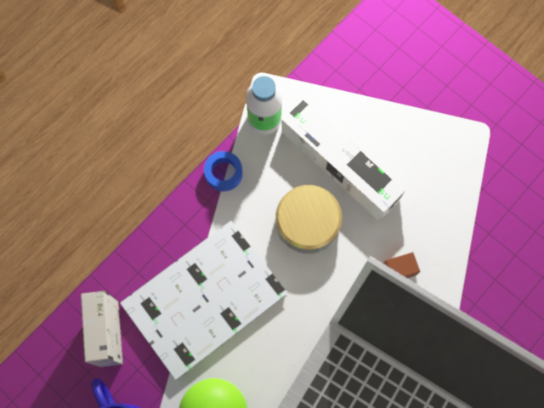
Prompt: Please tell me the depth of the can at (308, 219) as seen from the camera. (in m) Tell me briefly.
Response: The camera depth at the can at (308, 219) is 0.920 meters.

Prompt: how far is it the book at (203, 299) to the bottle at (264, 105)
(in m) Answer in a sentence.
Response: The segment joining the book at (203, 299) and the bottle at (264, 105) has a length of 0.256 meters.

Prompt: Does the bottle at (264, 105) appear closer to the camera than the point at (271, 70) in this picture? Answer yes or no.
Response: yes

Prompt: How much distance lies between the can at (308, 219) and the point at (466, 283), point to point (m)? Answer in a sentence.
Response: The 3D distance between the can at (308, 219) and the point at (466, 283) comes to 0.220 meters.

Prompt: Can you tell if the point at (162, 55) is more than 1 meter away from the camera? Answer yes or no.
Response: yes

